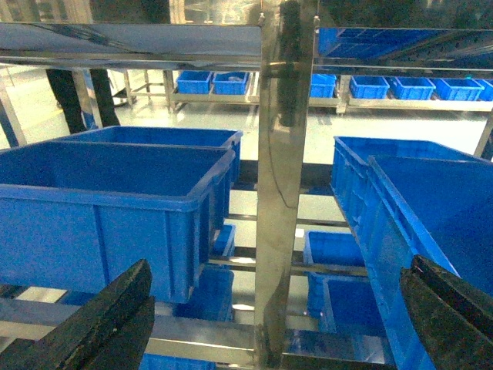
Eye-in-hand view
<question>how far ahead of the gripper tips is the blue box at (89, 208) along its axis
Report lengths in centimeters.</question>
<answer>Something like 27.2 centimeters.</answer>
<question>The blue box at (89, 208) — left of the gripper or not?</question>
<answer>Yes.</answer>
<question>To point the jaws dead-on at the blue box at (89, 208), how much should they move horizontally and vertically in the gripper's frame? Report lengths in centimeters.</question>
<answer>It's 22.5 centimeters left and 15.7 centimeters down.</answer>
